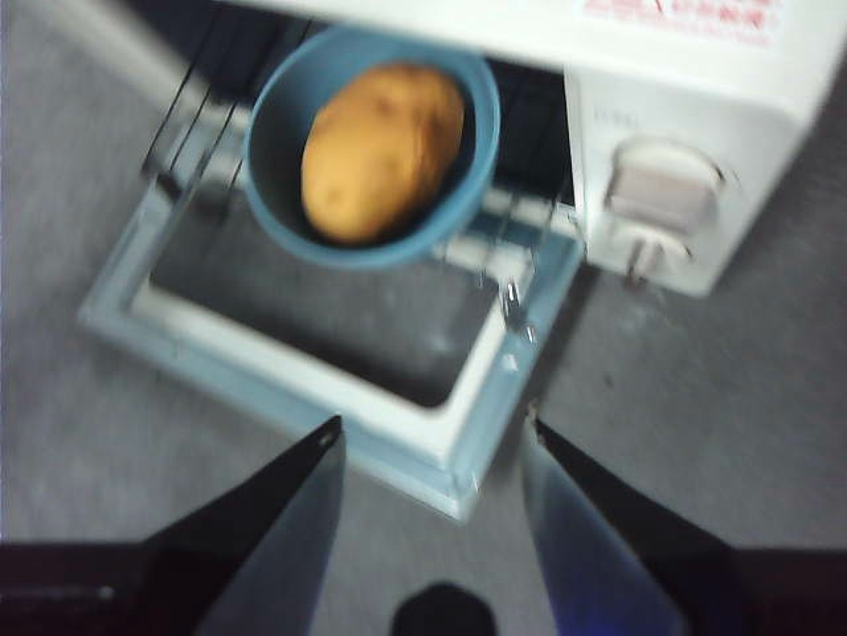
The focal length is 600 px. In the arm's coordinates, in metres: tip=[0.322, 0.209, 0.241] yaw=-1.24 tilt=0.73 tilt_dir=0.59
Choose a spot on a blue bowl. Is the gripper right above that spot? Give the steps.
Blue bowl: pixel (266, 174)
Going straight down, the gripper lands at: (518, 487)
Offset right in the picture ≈ -0.107 m
Offset up in the picture ≈ 0.142 m
Picture right, in the arm's axes = (cos(yaw), sin(yaw)) = (cos(-1.24), sin(-1.24)) = (0.325, -0.946)
Picture up, in the arm's axes = (-sin(yaw), cos(yaw)) = (0.946, 0.325)
Move = offset right × picture right + offset up × picture up = -0.107 × (0.325, -0.946) + 0.142 × (0.946, 0.325) = (0.100, 0.147) m
Goal = tip + move = (0.322, 0.209) + (0.100, 0.147) = (0.422, 0.356) m
Length of the move = √(0.100² + 0.147²) = 0.178 m
Lined up (within 0.02 m)? 0.178 ≥ 0.02, so no
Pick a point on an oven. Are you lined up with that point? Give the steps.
Oven: pixel (688, 147)
Going straight down, the gripper lands at: (518, 487)
Offset right in the picture ≈ 0.073 m
Offset up in the picture ≈ 0.095 m
Picture right, in the arm's axes = (cos(yaw), sin(yaw)) = (cos(-1.24), sin(-1.24)) = (0.325, -0.946)
Picture up, in the arm's axes = (-sin(yaw), cos(yaw)) = (0.946, 0.325)
Move = offset right × picture right + offset up × picture up = 0.073 × (0.325, -0.946) + 0.095 × (0.946, 0.325) = (0.114, -0.038) m
Goal = tip + move = (0.322, 0.209) + (0.114, -0.038) = (0.436, 0.171) m
Length of the move = √(0.114² + (-0.038)²) = 0.120 m
Lined up (within 0.02 m)? 0.120 ≥ 0.02, so no
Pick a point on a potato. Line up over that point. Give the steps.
Potato: pixel (377, 149)
Going straight down, the gripper lands at: (518, 487)
Offset right in the picture ≈ -0.046 m
Offset up in the picture ≈ 0.138 m
Picture right, in the arm's axes = (cos(yaw), sin(yaw)) = (cos(-1.24), sin(-1.24)) = (0.325, -0.946)
Picture up, in the arm's axes = (-sin(yaw), cos(yaw)) = (0.946, 0.325)
Move = offset right × picture right + offset up × picture up = -0.046 × (0.325, -0.946) + 0.138 × (0.946, 0.325) = (0.116, 0.088) m
Goal = tip + move = (0.322, 0.209) + (0.116, 0.088) = (0.438, 0.297) m
Length of the move = √(0.116² + 0.088²) = 0.146 m
Lined up to begin with (within 0.02 m)? 0.146 ≥ 0.02, so no
